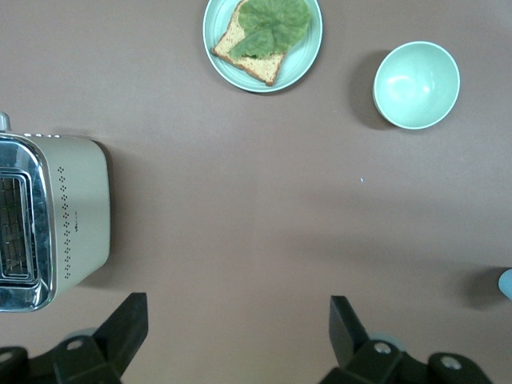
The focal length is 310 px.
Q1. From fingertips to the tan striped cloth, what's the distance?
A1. Not in view

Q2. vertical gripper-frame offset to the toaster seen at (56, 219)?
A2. Up by 0.2 inches

